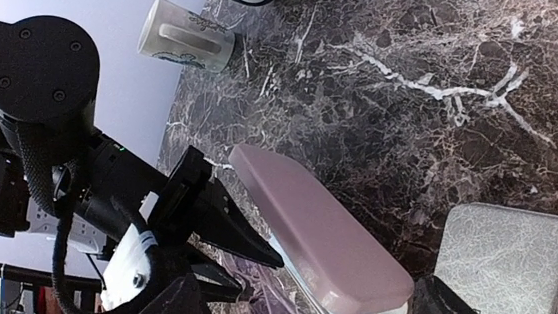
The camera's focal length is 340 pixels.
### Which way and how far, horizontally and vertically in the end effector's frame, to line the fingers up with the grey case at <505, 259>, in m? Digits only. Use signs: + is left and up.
[-0.091, -0.026]

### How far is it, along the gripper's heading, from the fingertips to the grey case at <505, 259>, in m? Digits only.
0.029

